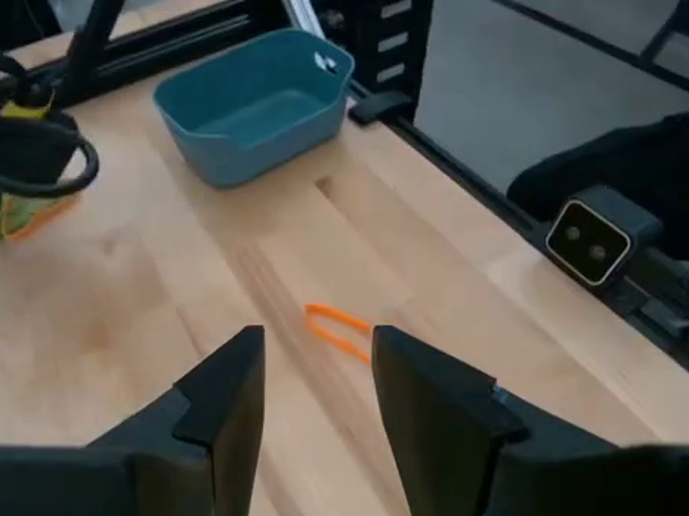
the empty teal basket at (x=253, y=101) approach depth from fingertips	0.382 m
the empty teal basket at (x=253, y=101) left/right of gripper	left
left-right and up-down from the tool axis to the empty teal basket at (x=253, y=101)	left by 0.036 m; up by 0.052 m
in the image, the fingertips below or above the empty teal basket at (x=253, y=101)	below
